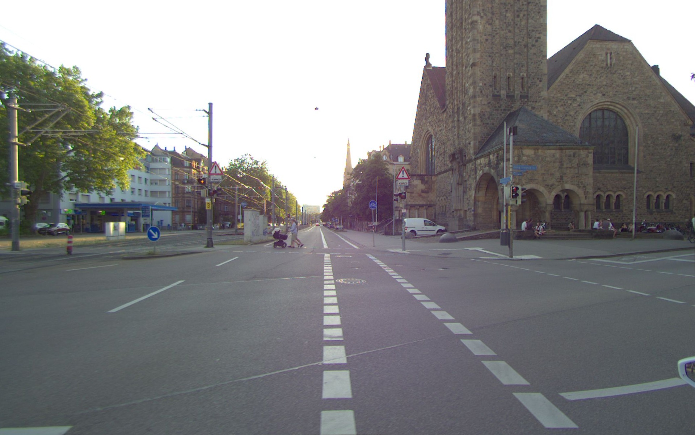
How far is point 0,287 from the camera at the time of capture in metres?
7.29

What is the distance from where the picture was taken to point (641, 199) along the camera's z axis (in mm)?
35495

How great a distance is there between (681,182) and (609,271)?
36.6 m

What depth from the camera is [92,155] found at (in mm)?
47344

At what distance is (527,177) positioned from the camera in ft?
88.2

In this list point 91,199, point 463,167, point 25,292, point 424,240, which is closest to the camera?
point 25,292

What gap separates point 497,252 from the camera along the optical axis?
1701cm

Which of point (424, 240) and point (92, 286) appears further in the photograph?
point (424, 240)

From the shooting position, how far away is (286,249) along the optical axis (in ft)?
56.7

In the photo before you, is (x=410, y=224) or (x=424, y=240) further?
(x=410, y=224)

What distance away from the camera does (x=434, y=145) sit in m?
41.9

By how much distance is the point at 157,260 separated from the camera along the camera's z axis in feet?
39.7

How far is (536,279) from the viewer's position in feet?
28.8

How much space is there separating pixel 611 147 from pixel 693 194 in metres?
10.5

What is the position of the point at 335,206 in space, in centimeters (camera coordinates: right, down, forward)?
(-265, -230, 6387)

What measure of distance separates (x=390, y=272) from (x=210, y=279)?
4.65m

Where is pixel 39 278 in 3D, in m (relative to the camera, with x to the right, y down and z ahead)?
(-7.41, 1.33, 8.50)

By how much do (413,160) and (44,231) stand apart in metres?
47.1

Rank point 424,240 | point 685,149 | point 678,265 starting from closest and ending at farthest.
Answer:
point 678,265 → point 424,240 → point 685,149

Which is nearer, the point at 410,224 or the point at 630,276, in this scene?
the point at 630,276

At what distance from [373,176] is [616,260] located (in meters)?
43.5

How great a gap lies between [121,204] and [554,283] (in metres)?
76.9

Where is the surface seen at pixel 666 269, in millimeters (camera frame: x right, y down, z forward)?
(9372, 1415, 10540)
